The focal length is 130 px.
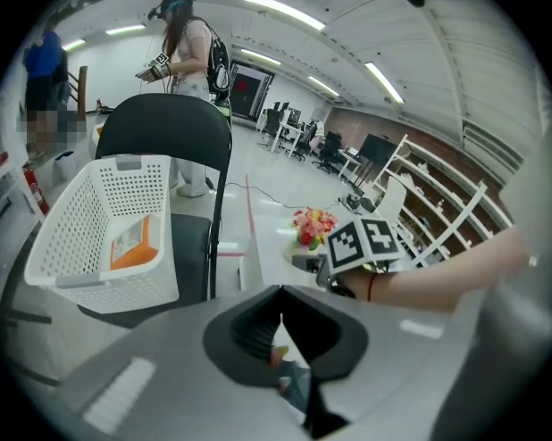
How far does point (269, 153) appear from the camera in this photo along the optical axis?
9.798ft

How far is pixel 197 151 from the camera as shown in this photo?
0.319m

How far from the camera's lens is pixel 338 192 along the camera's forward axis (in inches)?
107.76

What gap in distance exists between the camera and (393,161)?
2.712 meters

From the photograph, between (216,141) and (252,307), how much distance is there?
397 millimetres

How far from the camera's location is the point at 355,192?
3.481 metres

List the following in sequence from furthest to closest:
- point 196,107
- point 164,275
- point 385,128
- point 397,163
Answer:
1. point 385,128
2. point 397,163
3. point 196,107
4. point 164,275

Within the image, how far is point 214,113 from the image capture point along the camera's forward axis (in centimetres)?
30.1

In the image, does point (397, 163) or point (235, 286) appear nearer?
point (235, 286)

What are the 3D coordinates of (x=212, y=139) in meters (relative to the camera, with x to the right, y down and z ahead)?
(-0.176, -0.222, 0.319)

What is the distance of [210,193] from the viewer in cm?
121.6

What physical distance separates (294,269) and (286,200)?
1.275 metres

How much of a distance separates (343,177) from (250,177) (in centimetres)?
362.1

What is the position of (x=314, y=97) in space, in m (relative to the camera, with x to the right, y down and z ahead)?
(1.499, -4.823, 4.060)

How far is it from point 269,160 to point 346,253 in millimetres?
2728

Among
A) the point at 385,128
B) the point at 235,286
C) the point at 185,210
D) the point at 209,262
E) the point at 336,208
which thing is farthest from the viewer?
the point at 385,128

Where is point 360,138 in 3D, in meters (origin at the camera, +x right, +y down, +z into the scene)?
(2.919, -2.844, 3.781)

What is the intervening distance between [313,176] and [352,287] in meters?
3.052

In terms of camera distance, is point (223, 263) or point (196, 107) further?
point (223, 263)

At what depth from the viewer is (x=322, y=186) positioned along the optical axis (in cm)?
262.6

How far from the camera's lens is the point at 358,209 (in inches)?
97.31

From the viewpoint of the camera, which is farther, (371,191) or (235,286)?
(371,191)

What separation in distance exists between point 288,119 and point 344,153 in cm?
206.5
